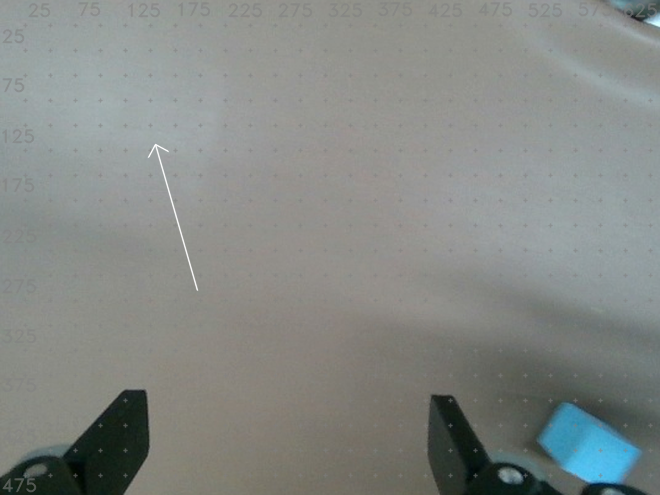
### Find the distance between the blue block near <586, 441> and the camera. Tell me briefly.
About 525 mm from the camera.

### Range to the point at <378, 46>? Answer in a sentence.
That's 530 mm.

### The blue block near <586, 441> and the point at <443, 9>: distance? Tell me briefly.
About 500 mm apart.

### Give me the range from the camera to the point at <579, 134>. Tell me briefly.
Close to 543 mm.

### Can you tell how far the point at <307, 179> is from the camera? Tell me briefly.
Around 545 mm.

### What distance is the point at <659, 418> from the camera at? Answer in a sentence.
It's about 580 mm away.

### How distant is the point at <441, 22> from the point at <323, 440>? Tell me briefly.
Close to 504 mm.

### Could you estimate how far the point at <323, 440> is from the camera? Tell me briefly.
Close to 579 mm.

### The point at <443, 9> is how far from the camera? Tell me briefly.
Somewhere near 527 mm.

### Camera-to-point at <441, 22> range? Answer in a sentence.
It's about 528 mm away.

